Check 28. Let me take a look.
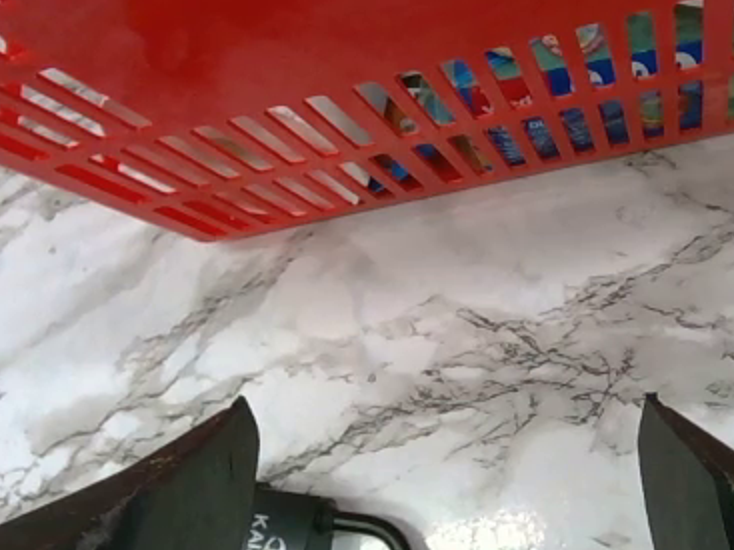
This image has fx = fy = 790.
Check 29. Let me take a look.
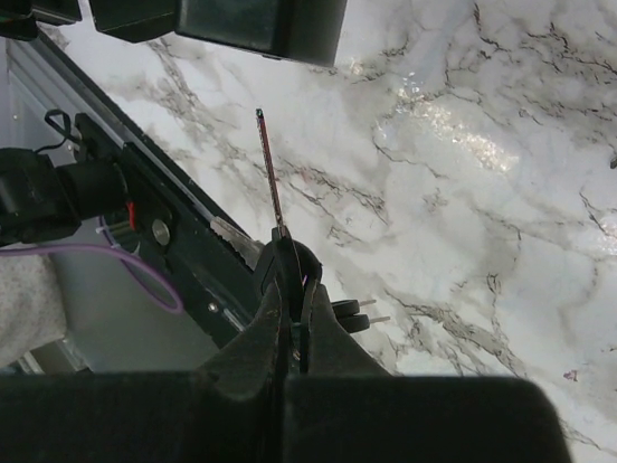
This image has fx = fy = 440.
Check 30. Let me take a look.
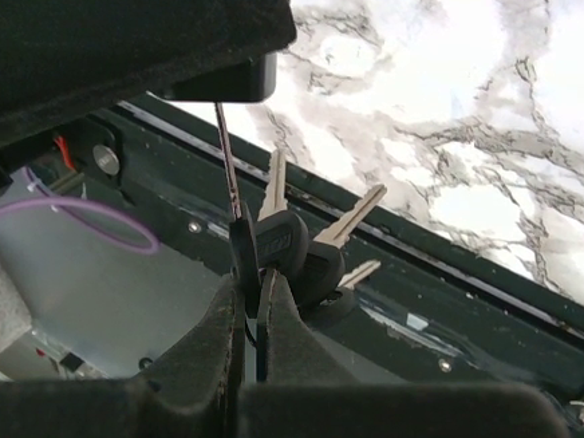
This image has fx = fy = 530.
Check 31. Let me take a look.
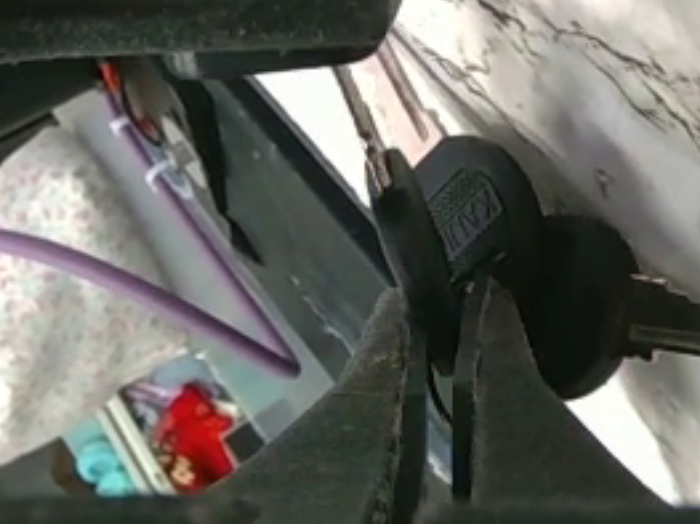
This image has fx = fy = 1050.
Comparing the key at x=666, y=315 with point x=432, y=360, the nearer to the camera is point x=432, y=360.
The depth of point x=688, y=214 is 126 mm.
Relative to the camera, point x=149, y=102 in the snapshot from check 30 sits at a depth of 419 mm.
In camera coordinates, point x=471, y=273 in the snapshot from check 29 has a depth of 274 mm.
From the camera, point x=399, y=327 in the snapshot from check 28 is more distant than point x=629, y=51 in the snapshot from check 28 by 102 mm.
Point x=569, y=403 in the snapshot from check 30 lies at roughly 377 mm from the camera.
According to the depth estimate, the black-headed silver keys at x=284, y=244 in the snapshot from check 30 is 149 mm from the camera.
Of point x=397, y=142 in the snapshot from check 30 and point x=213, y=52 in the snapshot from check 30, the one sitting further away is point x=397, y=142 in the snapshot from check 30.
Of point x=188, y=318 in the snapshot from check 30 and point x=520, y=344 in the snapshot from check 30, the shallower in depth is point x=520, y=344 in the snapshot from check 30.
